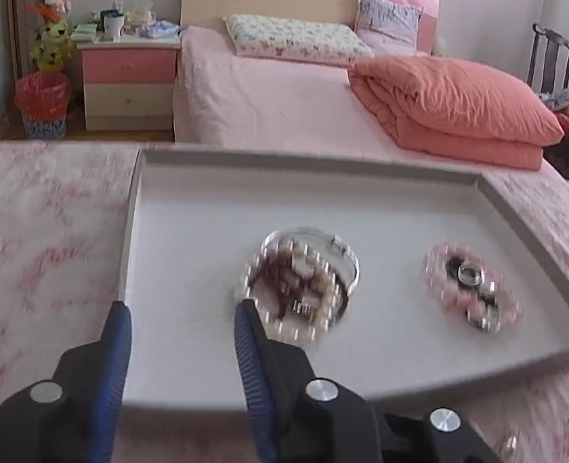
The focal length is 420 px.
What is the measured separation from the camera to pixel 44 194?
28.0 centimetres

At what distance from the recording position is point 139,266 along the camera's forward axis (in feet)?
0.803

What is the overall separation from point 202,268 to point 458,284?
18.3cm

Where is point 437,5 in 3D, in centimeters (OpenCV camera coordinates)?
(99.7, -129.4, 211.9)

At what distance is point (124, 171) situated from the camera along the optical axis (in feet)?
1.068

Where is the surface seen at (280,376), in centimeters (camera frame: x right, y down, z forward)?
(0.0, 3.2, 8.8)

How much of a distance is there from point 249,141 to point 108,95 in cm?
102.9

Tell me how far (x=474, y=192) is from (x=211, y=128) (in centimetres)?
86.8

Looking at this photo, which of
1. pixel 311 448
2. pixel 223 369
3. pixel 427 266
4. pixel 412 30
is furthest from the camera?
pixel 412 30

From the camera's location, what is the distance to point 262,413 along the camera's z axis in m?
0.081

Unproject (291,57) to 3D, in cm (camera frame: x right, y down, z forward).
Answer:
(5.6, -73.6, 167.7)

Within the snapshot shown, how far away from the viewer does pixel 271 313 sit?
23.8 centimetres

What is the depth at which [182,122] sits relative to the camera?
147.1 centimetres

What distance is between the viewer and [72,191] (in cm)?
29.1

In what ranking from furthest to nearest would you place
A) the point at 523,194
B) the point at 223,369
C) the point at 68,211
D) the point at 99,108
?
the point at 99,108 > the point at 523,194 > the point at 68,211 > the point at 223,369

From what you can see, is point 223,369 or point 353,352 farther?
point 353,352

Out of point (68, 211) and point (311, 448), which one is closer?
point (311, 448)

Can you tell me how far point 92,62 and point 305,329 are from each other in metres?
1.793

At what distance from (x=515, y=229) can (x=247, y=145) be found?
80.8cm

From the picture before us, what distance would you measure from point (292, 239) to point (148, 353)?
0.441 ft

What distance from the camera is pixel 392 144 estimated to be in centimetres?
124.9

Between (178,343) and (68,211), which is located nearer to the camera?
(178,343)

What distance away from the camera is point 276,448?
0.231 feet
